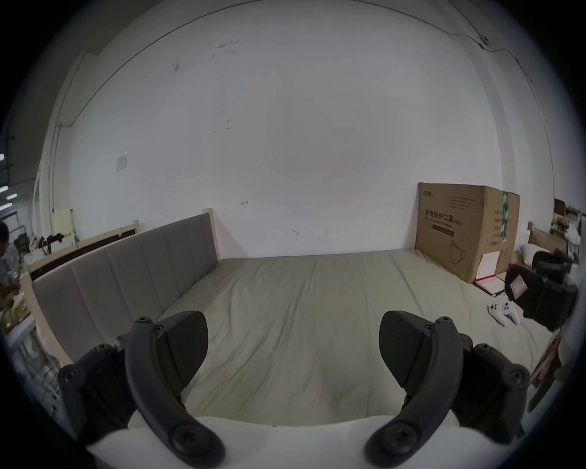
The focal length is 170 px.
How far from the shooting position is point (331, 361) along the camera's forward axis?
0.38 metres

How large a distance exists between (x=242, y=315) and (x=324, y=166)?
3.151 ft

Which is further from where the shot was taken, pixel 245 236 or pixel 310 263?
pixel 245 236

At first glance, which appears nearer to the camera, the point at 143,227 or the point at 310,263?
the point at 310,263

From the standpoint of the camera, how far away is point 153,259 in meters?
0.58

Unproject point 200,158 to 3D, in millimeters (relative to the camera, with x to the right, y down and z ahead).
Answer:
(-678, -562, 1073)

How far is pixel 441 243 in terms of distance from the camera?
0.82 metres

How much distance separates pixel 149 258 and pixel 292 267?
74.8 cm

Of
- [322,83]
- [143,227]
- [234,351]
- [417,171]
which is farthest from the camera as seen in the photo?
[143,227]

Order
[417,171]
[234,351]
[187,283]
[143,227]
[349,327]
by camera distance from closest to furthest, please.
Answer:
[234,351] → [349,327] → [187,283] → [417,171] → [143,227]

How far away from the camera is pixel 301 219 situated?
114.8 cm

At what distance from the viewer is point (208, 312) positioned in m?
0.61

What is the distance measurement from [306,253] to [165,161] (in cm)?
135.1

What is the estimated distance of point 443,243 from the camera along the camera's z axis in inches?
31.69

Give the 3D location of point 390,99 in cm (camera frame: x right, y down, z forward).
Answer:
(70.1, -98.2, 86.7)

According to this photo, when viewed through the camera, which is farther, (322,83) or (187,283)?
(322,83)

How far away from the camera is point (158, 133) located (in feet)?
3.35

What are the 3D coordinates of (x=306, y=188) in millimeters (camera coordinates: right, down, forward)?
(87, -304, 1094)

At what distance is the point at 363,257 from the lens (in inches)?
41.84

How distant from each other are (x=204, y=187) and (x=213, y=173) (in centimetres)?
12.7

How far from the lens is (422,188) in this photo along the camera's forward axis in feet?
3.26

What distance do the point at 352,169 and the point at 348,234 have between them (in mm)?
438

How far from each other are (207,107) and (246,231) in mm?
1004
